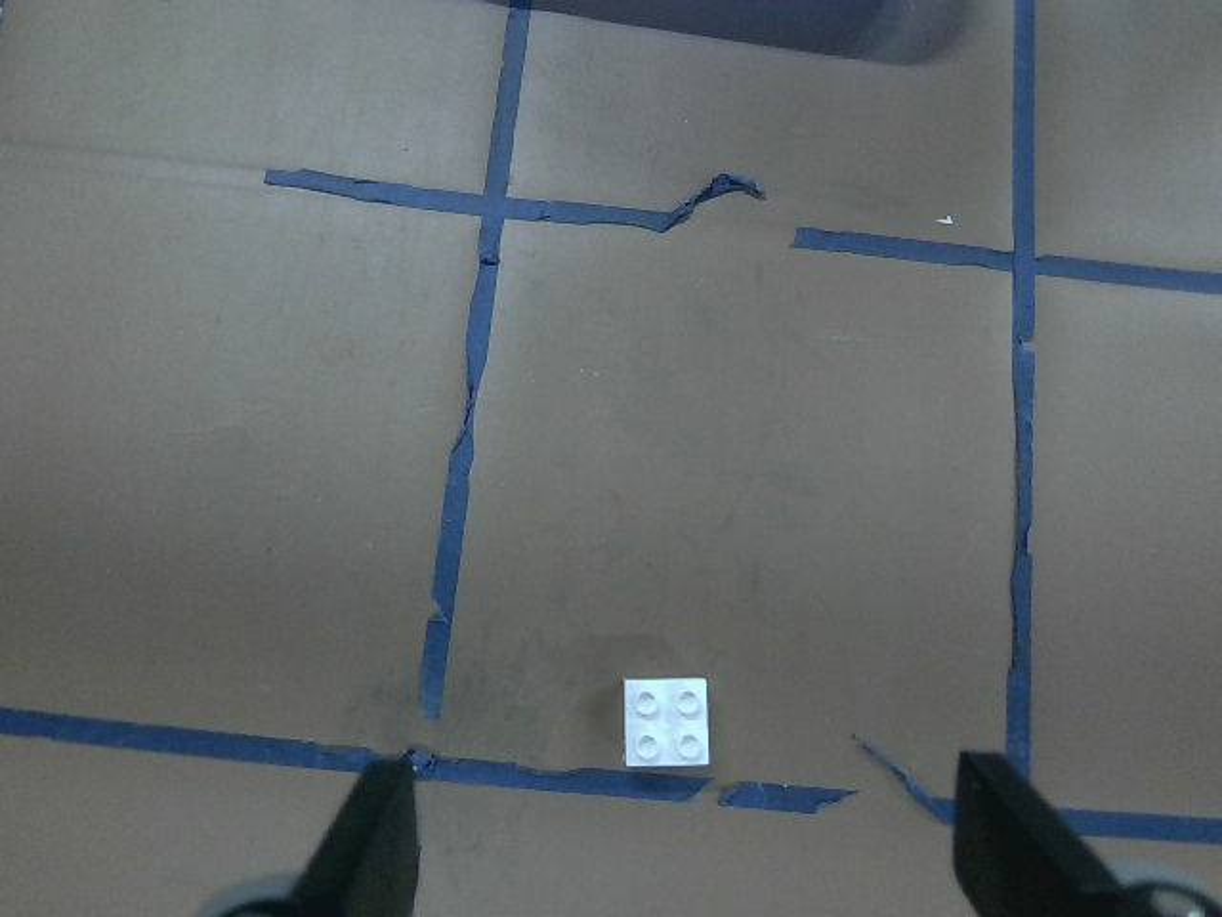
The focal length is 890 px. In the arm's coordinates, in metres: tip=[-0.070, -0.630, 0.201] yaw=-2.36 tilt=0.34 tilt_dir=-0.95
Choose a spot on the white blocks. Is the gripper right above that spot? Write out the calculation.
White blocks: pixel (671, 719)
Where the gripper would land: (623, 719)
Error right in the picture ~ 0.018 m
Error up in the picture ~ -0.001 m
Picture right, in the arm's axes = (cos(yaw), sin(yaw)) = (cos(-2.36), sin(-2.36)) = (-0.710, -0.704)
Picture up, in the arm's axes = (-sin(yaw), cos(yaw)) = (0.704, -0.710)
Move = error right * picture right + error up * picture up = 0.018 * (-0.710, -0.704) + (-0.001) * (0.704, -0.710) = (-0.013, -0.012) m
New position = tip + move = (-0.070, -0.630) + (-0.013, -0.012) = (-0.083, -0.642) m
Distance to move = sqrt((-0.013)**2 + (-0.012)**2) = 0.018 m
Lined up (within 0.02 m)? 0.018 < 0.02, so yes
